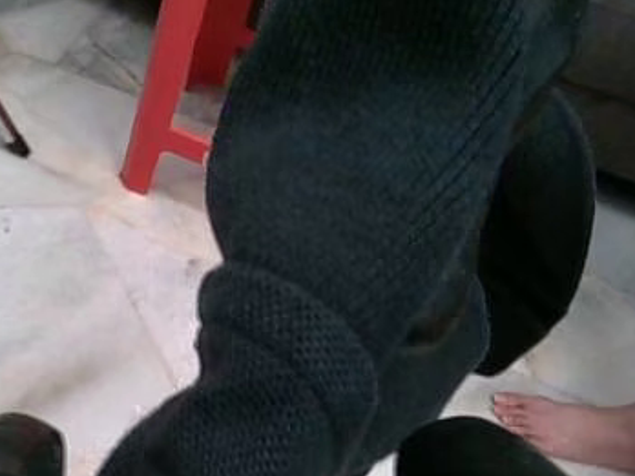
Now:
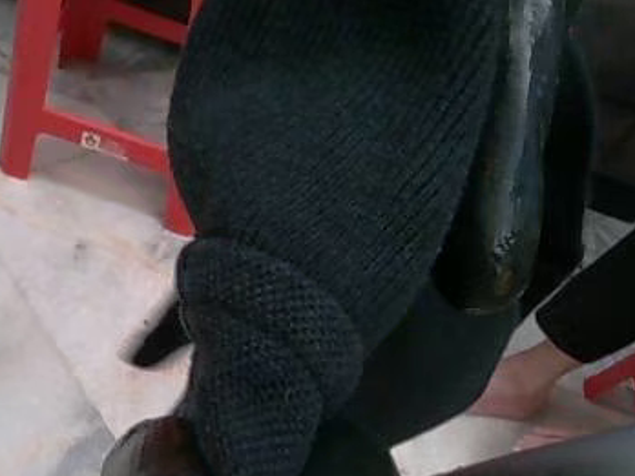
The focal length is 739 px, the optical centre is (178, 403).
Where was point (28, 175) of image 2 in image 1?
[148, 191]
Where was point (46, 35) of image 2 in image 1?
[179, 59]
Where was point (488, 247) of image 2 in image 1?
moved
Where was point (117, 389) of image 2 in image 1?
hidden
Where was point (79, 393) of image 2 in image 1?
hidden
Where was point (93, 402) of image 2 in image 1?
hidden
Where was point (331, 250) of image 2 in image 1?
on the gripper
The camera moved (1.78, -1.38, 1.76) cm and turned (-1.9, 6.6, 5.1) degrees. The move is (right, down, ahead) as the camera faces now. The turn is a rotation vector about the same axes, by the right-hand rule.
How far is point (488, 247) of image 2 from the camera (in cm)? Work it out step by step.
In image 1: it moved, so can't triangulate
Depth ~ 9.0 cm
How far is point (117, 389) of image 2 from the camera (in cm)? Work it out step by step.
In image 1: hidden, so can't triangulate
Depth ~ 99.9 cm
